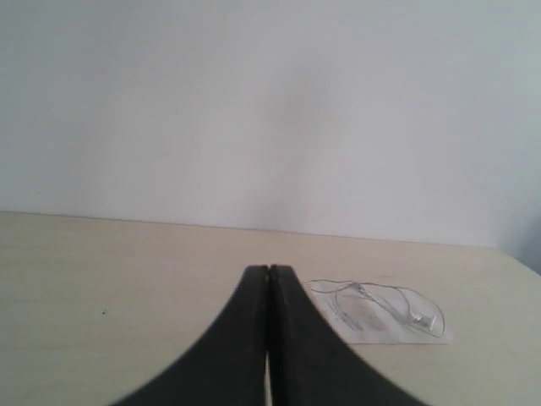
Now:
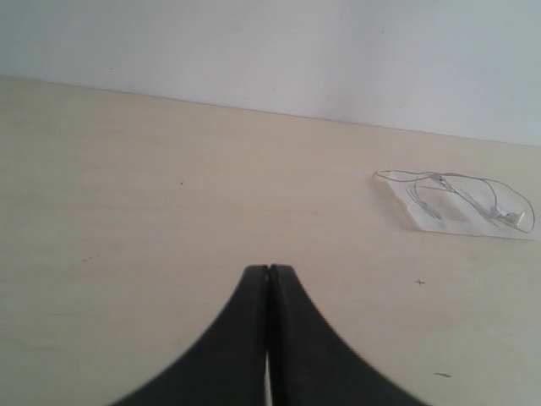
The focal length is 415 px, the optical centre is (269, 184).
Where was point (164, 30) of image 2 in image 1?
[95, 158]
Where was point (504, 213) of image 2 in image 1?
[418, 317]
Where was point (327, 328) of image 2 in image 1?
on the gripper
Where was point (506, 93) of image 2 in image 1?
[411, 202]
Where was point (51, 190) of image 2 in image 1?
out of view
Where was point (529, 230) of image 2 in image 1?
[441, 334]
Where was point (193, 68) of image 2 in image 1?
[123, 190]
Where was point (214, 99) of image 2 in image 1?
[144, 218]
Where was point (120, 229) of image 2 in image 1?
[33, 373]
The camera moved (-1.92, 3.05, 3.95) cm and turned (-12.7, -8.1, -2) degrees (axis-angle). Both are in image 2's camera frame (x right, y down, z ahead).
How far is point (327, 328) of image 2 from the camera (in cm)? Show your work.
In image 1: it moves with the camera, so can't triangulate
Estimated depth: about 8.4 cm
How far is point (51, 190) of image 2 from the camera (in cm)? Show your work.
In image 1: out of view, so can't triangulate
Estimated depth: about 41.0 cm
